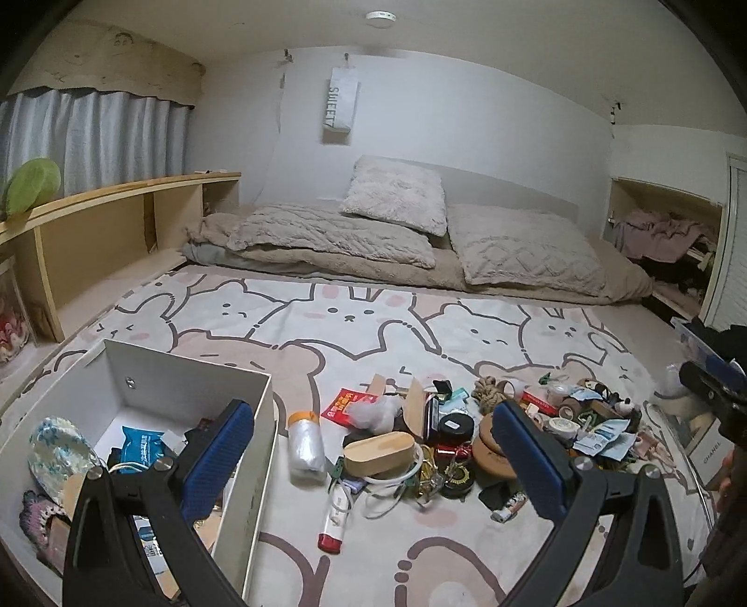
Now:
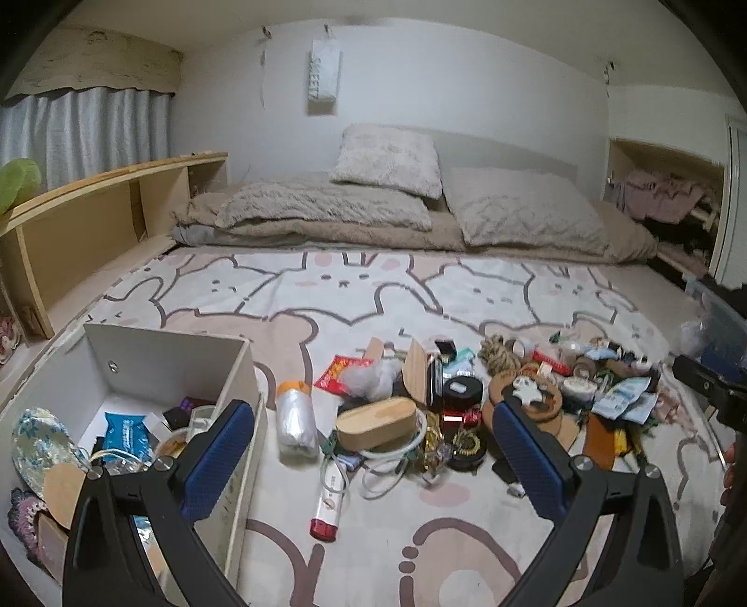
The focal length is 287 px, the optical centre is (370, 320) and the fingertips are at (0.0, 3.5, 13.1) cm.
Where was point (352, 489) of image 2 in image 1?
[356, 509]
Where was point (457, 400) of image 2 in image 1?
[451, 436]
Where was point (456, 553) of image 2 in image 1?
[445, 567]
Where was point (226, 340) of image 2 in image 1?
[248, 372]
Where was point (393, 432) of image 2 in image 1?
[393, 461]
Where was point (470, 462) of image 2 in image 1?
[459, 490]
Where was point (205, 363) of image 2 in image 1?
[224, 389]
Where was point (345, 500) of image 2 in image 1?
[349, 519]
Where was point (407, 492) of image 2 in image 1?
[403, 514]
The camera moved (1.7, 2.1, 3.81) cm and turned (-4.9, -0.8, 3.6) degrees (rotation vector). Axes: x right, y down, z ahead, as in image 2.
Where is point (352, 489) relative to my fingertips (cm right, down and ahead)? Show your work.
Match in image 1: (356, 509)
Lens distortion: too large to triangulate
Estimated depth ~ 24.1 cm
Right of the camera ~ -1.7 cm
Down from the camera ~ 16.3 cm
From the fingertips = (right, down, depth) - fingertips = (-1.7, 16.3, 24.1) - (0.0, 3.5, 13.1) = (-1.7, 12.8, 11.0) cm
Is that point where the fingertips would close? no
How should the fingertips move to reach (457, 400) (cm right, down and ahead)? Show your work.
Match in image 1: (451, 436)
Lens distortion: small
Corrected for the turn = (451, 436) rotated by (4.9, 0.8, -3.6) degrees = (459, 404)
Shift in y = 404 - 400 = 4 px, too small to triangulate
Estimated depth ~ 30.7 cm
Right of the camera ~ 9.9 cm
Down from the camera ~ 9.2 cm
From the fingertips = (right, down, depth) - fingertips = (9.9, 9.2, 30.7) - (0.0, 3.5, 13.1) = (9.9, 5.7, 17.6) cm
Is that point where the fingertips would close? no
